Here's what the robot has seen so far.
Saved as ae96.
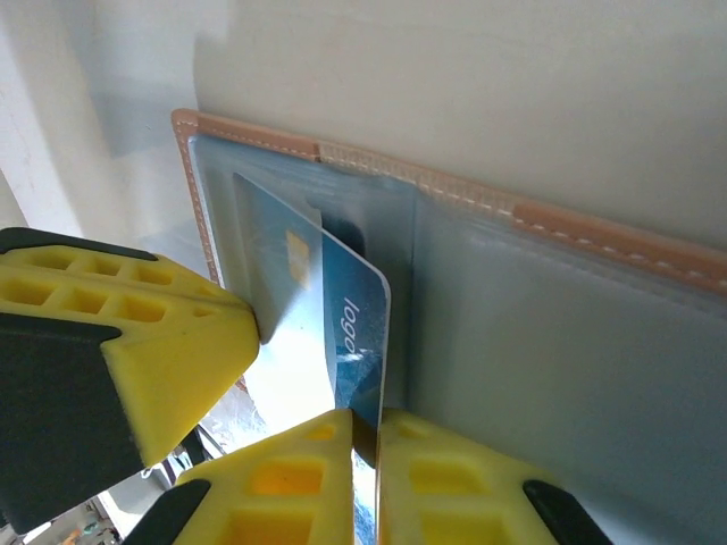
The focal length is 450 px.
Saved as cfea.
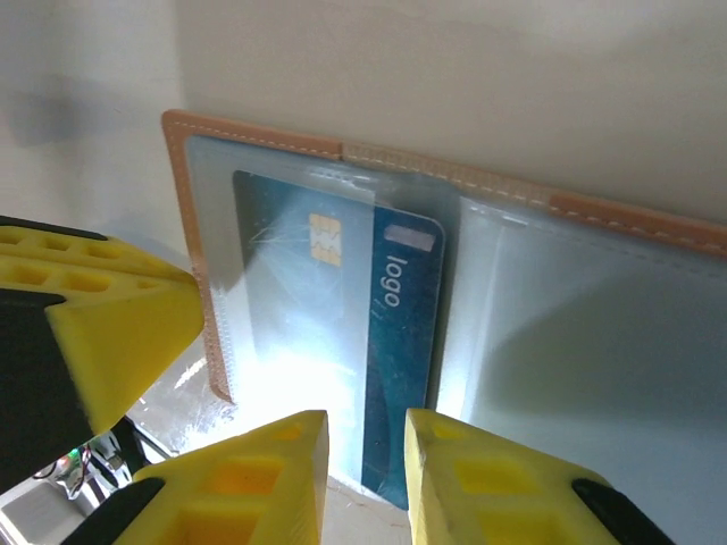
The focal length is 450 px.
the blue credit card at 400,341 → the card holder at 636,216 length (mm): 52
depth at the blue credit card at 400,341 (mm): 100
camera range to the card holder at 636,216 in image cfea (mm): 68
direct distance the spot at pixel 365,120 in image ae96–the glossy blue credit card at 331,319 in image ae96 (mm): 42
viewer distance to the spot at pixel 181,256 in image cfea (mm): 157
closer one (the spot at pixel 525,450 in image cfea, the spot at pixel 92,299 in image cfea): spot at pixel 525,450 in image cfea
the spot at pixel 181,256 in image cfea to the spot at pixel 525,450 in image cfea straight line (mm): 129
